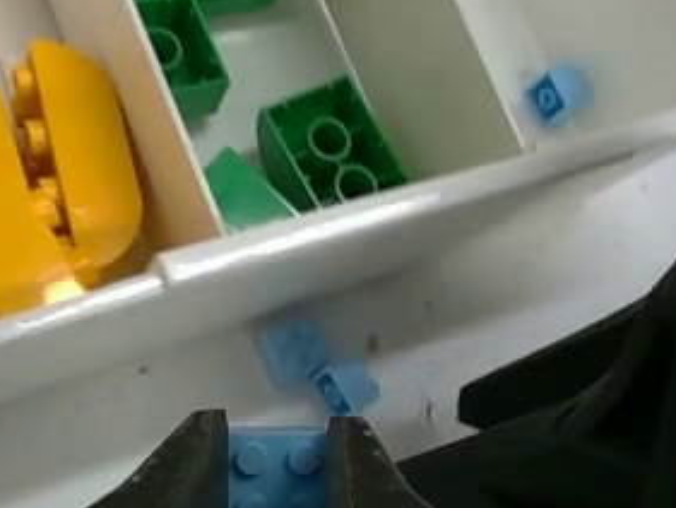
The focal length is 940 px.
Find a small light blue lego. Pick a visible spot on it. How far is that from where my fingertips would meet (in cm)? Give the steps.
Where the fingertips would meet: pixel (293, 436), depth ≈ 14.9 cm
Small light blue lego: pixel (294, 350), depth ≈ 27.3 cm
Ahead = object depth − fingertip depth = 27.3 − 14.9 = 12.4 cm
Right of the fingertips ≈ -0.4 cm
Down from the fingertips ≈ -1.1 cm
Distance = √(ahead² + right² + down²) = √(12.4² + (-0.4)² + (-1.1)²) = 12.5 cm
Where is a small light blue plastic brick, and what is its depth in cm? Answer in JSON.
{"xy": [273, 463], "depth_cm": 14.8}
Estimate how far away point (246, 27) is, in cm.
29.8
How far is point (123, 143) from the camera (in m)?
0.24
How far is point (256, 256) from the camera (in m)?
0.18
